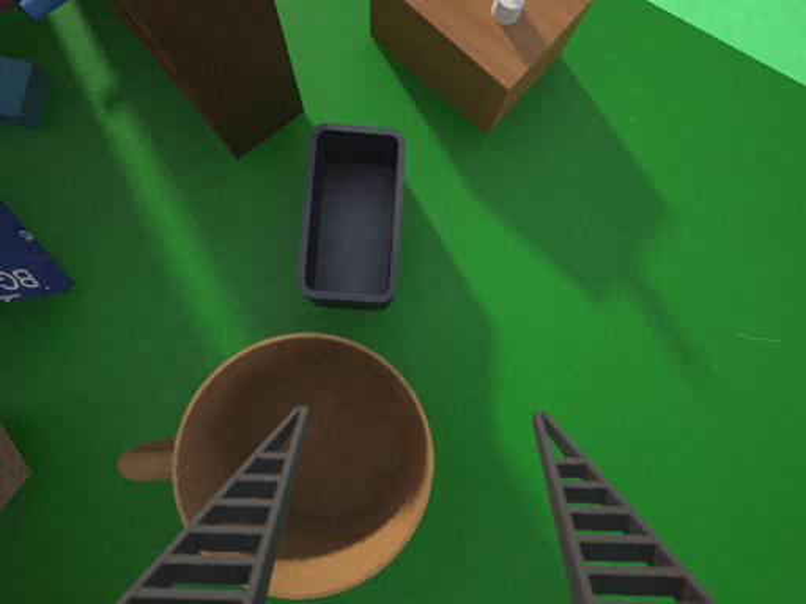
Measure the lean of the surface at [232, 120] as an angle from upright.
around 0°
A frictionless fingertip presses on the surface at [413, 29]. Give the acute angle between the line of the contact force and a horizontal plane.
around 0°
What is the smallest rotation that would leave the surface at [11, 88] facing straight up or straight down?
around 1°
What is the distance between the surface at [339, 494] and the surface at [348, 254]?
around 11.7 centimetres
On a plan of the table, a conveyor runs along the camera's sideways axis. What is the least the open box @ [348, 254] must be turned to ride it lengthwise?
around 86°
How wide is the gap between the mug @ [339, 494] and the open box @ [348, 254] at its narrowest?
around 1.7 centimetres
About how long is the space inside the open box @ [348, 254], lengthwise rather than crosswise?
around 7.2 centimetres
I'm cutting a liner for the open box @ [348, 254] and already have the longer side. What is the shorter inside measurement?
around 3.6 centimetres
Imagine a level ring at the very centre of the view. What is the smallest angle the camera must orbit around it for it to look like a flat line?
around 83°
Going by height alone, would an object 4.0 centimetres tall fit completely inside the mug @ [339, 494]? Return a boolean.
true
